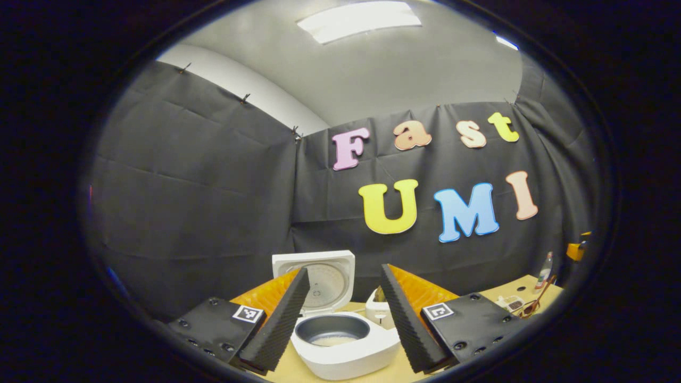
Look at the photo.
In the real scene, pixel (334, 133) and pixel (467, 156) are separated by 105.2 cm, point to point.
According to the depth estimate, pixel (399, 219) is 90.1 cm from the camera.
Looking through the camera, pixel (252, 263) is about 85.2 cm away.
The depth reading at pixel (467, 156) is 80.4 cm.
